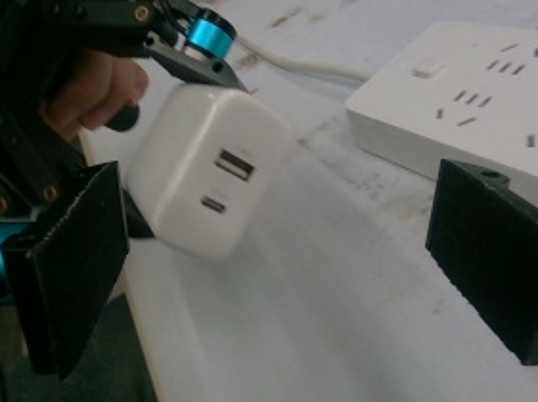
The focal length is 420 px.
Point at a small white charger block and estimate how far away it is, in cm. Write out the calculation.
Pixel: (209, 156)
Opposite edges: (165, 240), (243, 92)
Size in pixels = sqrt((243 - 165)^2 + (240 - 92)^2) = 167 px
True size: about 5.3 cm
Depth = focal length * true size / size in pixels = 420 * 5.3 / 167 = 13.3 cm
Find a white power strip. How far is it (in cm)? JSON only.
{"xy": [519, 100], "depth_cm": 18.3}
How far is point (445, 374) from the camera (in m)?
0.153
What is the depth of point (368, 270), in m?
0.194
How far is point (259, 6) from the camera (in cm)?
46.0
